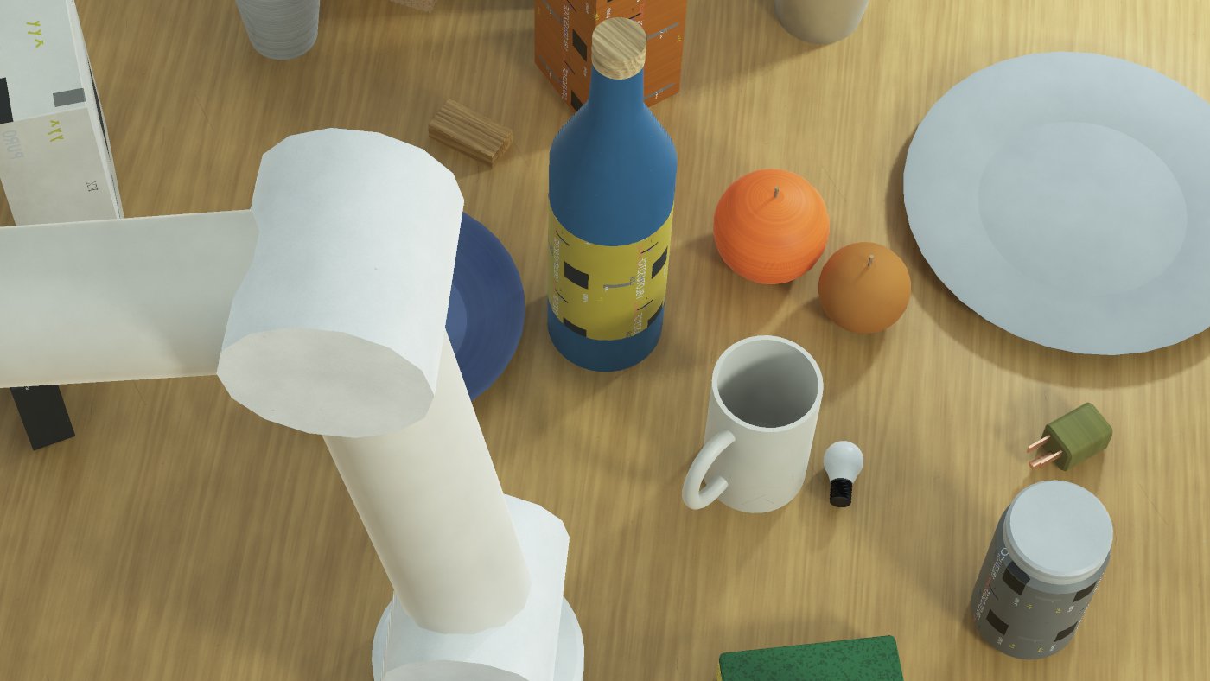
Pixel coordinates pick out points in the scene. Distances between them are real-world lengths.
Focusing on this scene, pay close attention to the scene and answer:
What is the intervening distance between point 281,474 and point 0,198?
0.951ft

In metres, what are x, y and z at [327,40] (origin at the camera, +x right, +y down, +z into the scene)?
(-0.195, -0.212, 1.693)

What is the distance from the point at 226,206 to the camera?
161.9 centimetres

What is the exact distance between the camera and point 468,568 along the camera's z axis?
1.253m

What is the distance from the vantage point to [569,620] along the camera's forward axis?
1432 millimetres

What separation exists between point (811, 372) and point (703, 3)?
14.91 inches

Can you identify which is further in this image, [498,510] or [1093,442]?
[1093,442]

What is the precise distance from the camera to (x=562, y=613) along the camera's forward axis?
4.706 feet

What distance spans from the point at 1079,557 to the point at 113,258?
59.7 cm

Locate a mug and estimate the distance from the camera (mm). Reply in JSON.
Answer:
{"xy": [749, 452], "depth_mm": 1444}

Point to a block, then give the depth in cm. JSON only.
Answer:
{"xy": [470, 133], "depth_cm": 163.7}

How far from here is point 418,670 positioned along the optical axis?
132.0 centimetres

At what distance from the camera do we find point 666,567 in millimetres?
1490

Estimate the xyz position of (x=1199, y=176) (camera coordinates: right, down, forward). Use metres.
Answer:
(0.406, -0.112, 1.642)

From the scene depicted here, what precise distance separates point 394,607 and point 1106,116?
2.104 ft

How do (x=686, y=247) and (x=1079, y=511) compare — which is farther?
(x=686, y=247)

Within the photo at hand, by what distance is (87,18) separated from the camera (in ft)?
5.567

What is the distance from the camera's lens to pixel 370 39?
1694 millimetres

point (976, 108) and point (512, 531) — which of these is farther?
point (976, 108)
